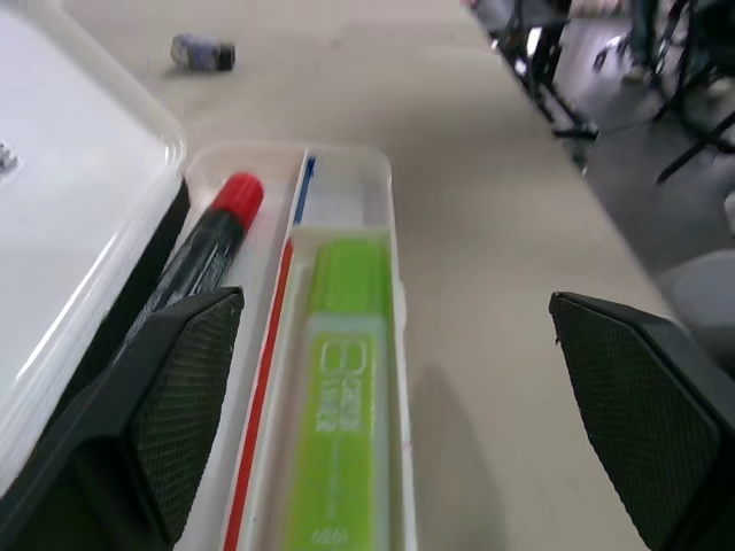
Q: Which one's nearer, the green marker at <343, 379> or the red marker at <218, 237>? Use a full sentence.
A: Comparing the green marker at <343, 379> and the red marker at <218, 237>, the smaller distance from the camera belongs to the green marker.
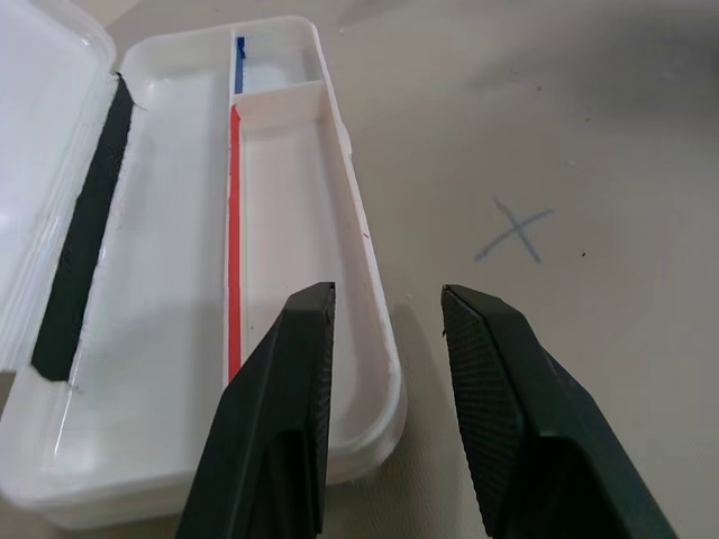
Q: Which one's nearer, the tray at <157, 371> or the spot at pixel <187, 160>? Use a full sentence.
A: Comparing the tray at <157, 371> and the spot at pixel <187, 160>, the smaller distance from the camera belongs to the tray at <157, 371>.
